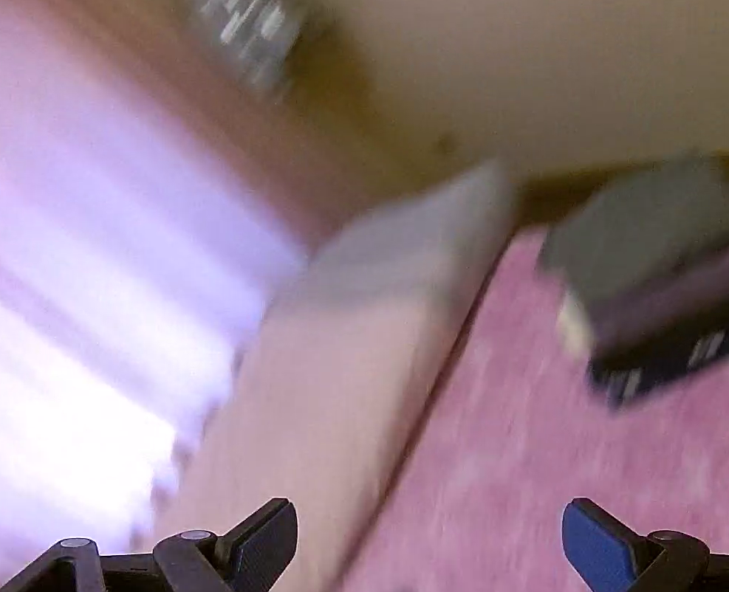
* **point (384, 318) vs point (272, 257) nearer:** Point (384, 318)
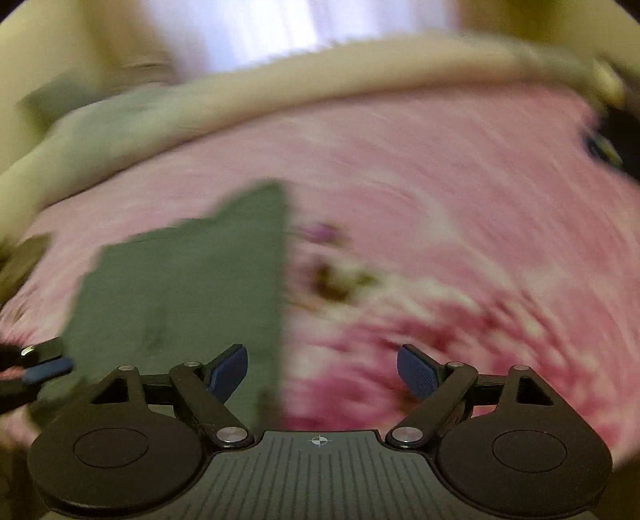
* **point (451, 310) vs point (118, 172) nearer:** Point (451, 310)
